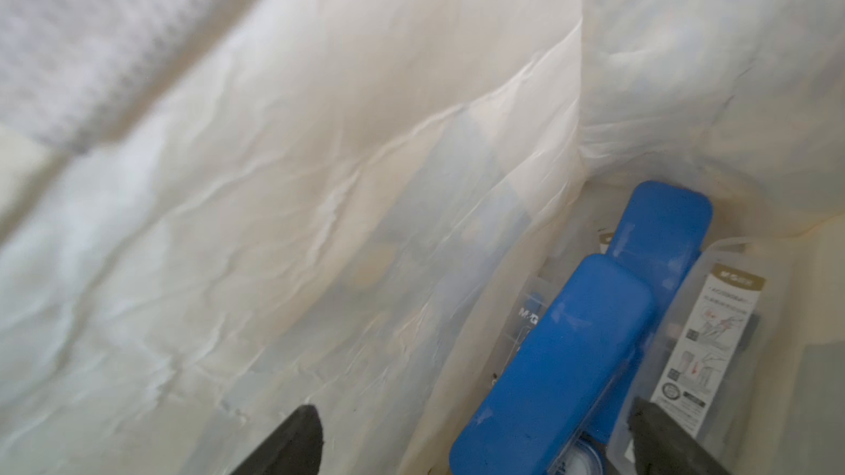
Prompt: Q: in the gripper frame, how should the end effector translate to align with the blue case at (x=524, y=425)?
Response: Move the gripper 2.8 centimeters right and 10.3 centimeters down.

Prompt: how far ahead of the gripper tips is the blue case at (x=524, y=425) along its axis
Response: About 7.2 centimeters.

